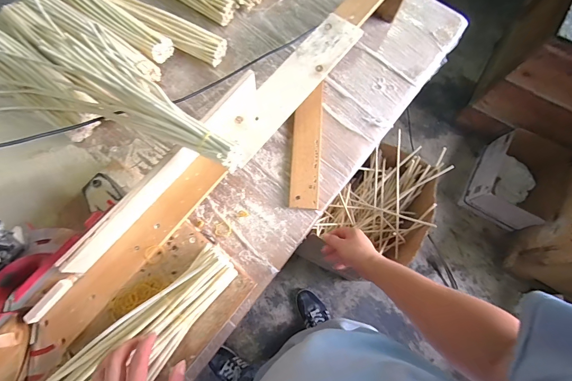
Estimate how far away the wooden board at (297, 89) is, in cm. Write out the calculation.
Edges: (357, 25), (233, 161)
Actual size ≈ 34.5 cm
Size in the image = sqrt((357 - 233)^2 + (161 - 25)^2) = 184 px
Focal length ≈ 320 px
Depth = focal length * actual size / size in the image = 320 * 34.5 / 184 = 60.0 cm
